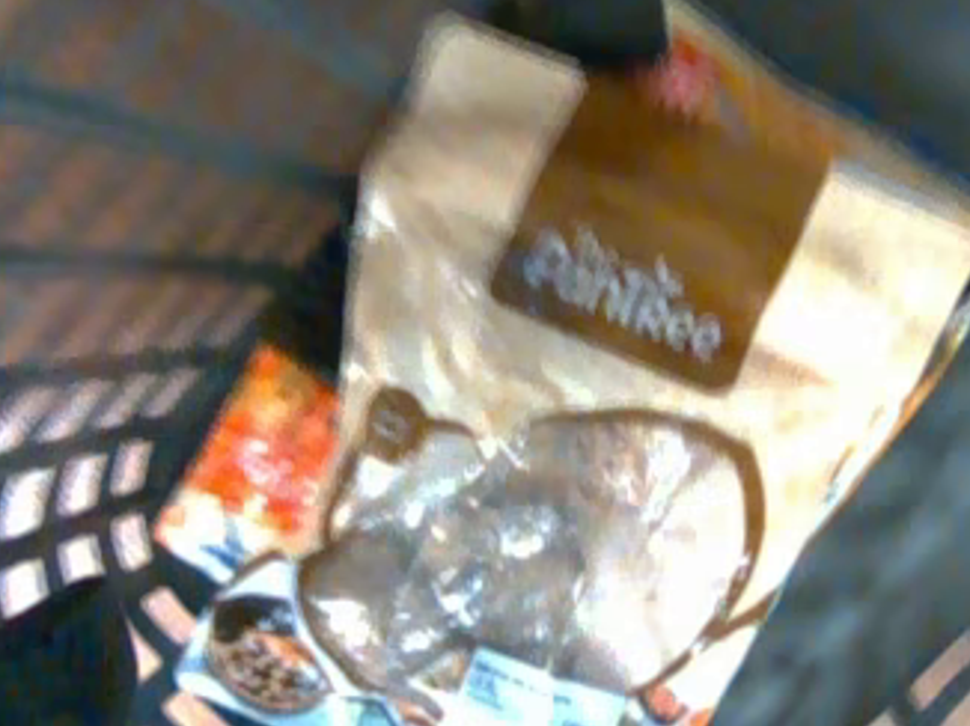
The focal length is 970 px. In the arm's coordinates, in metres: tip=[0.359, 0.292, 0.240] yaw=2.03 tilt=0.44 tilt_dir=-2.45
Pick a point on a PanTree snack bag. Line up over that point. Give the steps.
PanTree snack bag: at (659, 293)
Spot straight below the gripper: (641, 393)
Offset right in the image: about 0.004 m
Offset up in the image: about 0.026 m
Image right, in the arm's axes = (cos(yaw), sin(yaw)) = (cos(2.03), sin(2.03)) = (-0.443, 0.896)
Image up, in the arm's axes = (-sin(yaw), cos(yaw)) = (-0.896, -0.443)
Move = offset right * image right + offset up * image up = 0.004 * (-0.443, 0.896) + 0.026 * (-0.896, -0.443) = (-0.025, -0.008) m
Goal = tip + move = (0.359, 0.292) + (-0.025, -0.008) = (0.334, 0.284) m
Length of the move = sqrt((-0.025)^2 + (-0.008)^2) = 0.026 m
Already lined up (within 0.02 m)? 0.026 >= 0.02, so no
